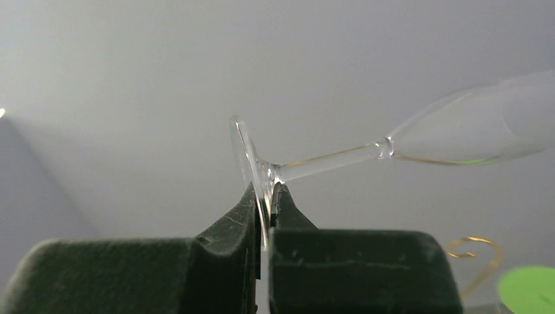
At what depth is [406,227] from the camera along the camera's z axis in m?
0.606

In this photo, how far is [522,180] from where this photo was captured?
1.682ft

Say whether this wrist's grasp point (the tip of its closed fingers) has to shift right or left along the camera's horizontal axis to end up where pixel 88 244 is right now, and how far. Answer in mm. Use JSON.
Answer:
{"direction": "left", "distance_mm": 18}

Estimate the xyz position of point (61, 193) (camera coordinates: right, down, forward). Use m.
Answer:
(-0.643, 0.109, 0.817)

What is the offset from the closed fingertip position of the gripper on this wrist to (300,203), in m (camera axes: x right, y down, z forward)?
(0.047, 0.089, 0.494)

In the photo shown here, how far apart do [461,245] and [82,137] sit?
3.088 ft

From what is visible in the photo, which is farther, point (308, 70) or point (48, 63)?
point (48, 63)

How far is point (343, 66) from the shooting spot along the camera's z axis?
0.532 metres

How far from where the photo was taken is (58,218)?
0.790 metres

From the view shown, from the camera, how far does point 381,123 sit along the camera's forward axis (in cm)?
55.2

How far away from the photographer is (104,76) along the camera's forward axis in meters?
0.654

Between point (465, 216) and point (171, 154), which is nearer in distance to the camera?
point (465, 216)

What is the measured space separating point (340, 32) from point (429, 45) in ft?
0.507

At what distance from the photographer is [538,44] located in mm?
458

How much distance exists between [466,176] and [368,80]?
0.263 m

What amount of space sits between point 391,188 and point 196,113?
0.450 meters

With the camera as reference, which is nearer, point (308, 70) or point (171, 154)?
point (308, 70)

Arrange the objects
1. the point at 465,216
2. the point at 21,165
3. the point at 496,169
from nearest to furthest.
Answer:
the point at 496,169
the point at 465,216
the point at 21,165

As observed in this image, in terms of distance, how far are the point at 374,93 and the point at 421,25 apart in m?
0.135

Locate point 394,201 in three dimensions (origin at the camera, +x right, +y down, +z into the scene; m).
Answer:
(0.233, 0.095, 0.590)

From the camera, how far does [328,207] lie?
2.071 ft

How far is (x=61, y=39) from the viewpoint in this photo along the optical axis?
64.2 centimetres

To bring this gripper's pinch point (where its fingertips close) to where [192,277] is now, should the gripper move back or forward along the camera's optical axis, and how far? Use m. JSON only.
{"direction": "back", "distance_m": 0.116}

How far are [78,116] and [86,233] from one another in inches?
14.17

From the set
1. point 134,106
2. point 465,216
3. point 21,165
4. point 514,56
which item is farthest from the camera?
point 21,165

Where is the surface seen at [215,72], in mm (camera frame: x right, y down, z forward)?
(-140, -173, 592)

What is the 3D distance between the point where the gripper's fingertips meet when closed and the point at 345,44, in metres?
0.448
